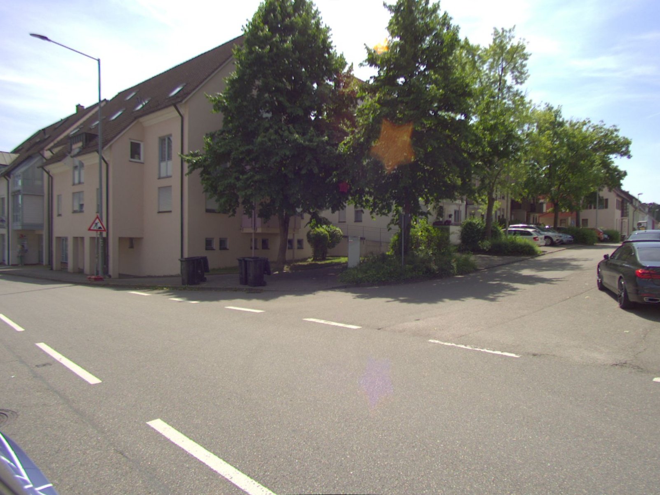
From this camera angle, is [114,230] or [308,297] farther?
[114,230]

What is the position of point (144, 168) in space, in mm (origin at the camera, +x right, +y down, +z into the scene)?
(-10713, -4445, 23948)

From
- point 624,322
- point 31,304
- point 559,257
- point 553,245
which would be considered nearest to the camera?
point 624,322

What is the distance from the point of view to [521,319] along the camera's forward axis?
8.57 metres

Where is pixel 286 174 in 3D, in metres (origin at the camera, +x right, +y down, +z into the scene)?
(-2.12, -3.46, 20.05)

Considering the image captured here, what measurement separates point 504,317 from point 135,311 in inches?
350

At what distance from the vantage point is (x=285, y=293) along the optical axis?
1423 cm

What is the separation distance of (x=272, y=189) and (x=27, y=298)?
925 cm

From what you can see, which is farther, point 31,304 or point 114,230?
point 114,230

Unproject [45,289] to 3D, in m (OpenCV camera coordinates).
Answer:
(-11.32, 1.64, 16.58)

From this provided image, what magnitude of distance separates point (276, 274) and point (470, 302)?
1071 cm

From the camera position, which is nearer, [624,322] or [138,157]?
[624,322]

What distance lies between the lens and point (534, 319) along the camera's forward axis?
8548 mm

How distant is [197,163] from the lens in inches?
754

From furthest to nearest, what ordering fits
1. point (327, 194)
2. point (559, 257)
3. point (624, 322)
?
point (559, 257), point (327, 194), point (624, 322)

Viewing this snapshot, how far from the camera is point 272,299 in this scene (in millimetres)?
13081

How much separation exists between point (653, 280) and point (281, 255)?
1628 cm

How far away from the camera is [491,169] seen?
63.2 ft

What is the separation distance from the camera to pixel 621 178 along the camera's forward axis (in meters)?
49.9

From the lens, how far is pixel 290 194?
17659 millimetres

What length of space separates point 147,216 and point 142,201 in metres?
1.03

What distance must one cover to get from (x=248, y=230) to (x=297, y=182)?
674cm

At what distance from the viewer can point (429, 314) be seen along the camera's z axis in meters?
9.27
